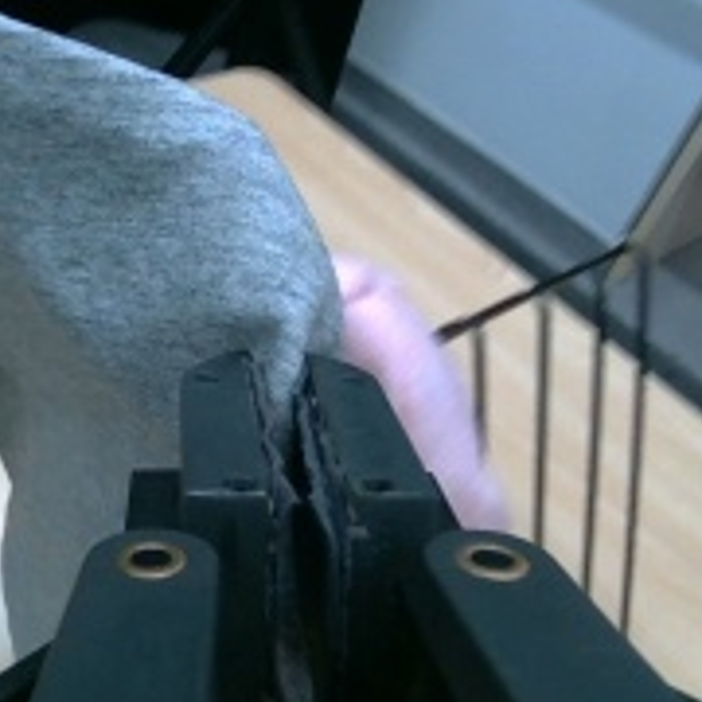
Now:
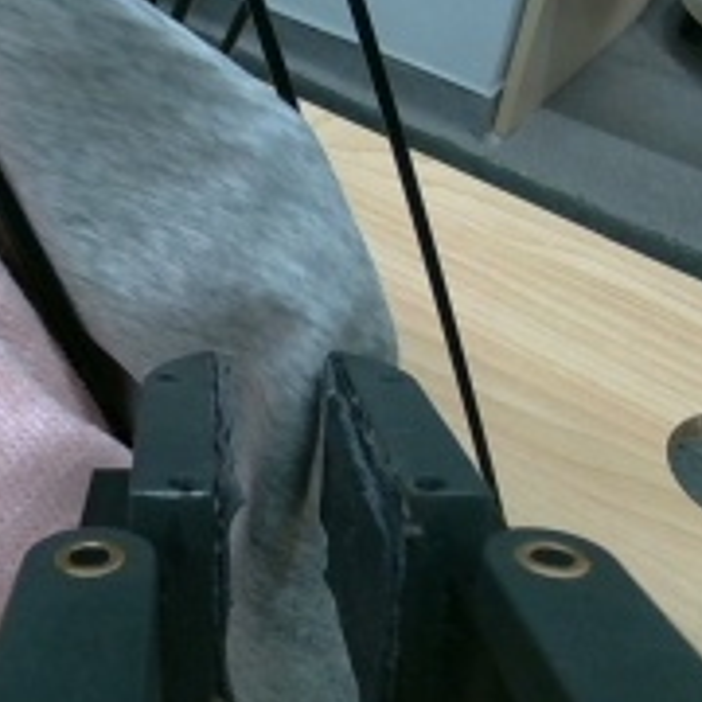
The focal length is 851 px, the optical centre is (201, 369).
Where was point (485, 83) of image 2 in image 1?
[614, 232]
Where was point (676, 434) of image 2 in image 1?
out of view
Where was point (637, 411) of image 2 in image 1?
out of view
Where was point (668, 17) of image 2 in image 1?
out of view
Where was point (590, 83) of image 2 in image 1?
out of view
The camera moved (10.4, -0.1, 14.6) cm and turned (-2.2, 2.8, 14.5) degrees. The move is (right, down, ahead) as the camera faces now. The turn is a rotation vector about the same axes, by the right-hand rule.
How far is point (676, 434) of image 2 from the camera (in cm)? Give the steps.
Same point in image 1: out of view, so can't triangulate
Estimated depth ~ 30.1 cm
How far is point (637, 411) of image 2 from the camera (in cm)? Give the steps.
Same point in image 1: out of view, so can't triangulate
Estimated depth ~ 30.6 cm
